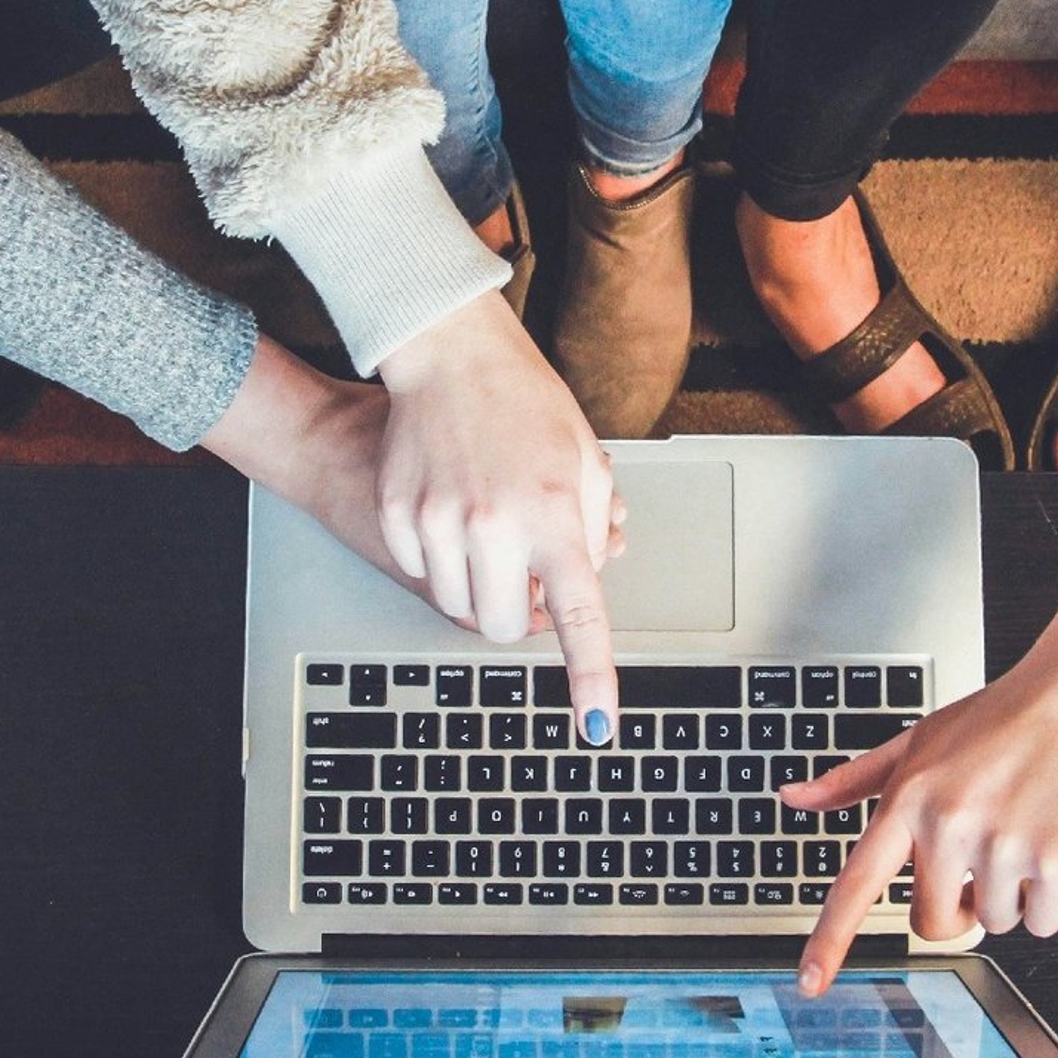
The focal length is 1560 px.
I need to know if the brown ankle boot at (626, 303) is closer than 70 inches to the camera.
Yep.

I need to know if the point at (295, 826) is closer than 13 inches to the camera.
Nope.

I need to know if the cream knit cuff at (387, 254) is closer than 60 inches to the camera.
Yep.

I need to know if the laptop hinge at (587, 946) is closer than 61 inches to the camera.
Yep.

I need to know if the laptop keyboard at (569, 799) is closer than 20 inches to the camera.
Nope.

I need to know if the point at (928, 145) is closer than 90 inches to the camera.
Yep.

